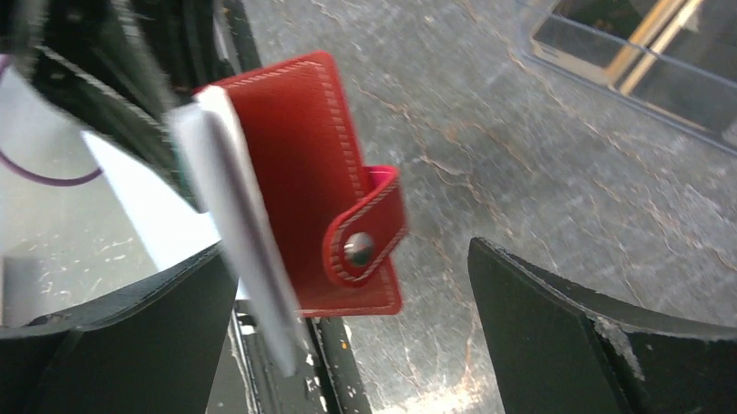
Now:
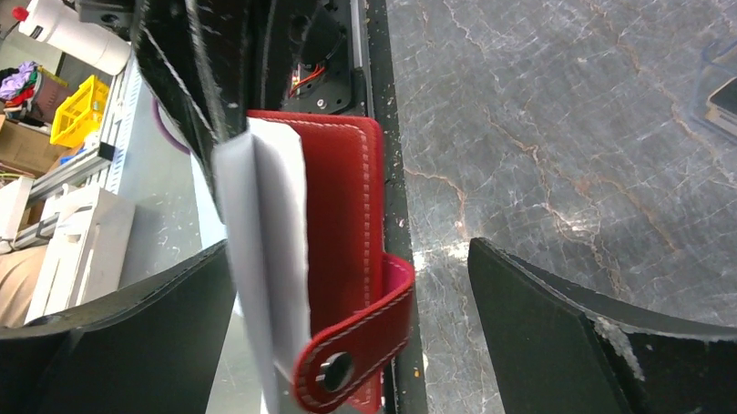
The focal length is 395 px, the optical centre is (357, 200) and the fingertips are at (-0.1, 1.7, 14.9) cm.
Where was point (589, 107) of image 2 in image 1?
[443, 61]
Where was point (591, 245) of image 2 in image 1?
[468, 184]
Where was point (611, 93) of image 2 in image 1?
[458, 44]
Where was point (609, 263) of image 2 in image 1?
[485, 197]
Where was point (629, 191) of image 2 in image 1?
[489, 130]
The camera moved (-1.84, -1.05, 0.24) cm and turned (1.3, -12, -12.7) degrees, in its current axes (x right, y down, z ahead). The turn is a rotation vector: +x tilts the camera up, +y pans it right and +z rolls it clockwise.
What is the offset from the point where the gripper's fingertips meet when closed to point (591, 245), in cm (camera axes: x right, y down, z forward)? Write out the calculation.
Same point in image 1: (468, 184)
Lens distortion: small, but the parallax is too slight for a reliable depth
Depth ≈ 26.3 cm
Right of the camera ≈ 15.8 cm
Down from the camera ≈ 3.0 cm
From the fingertips = (right, down, depth) - fingertips = (15.8, 3.0, 26.3) - (-0.1, 1.7, 14.9) = (15.9, 1.3, 11.4) cm
Between the fingers? no
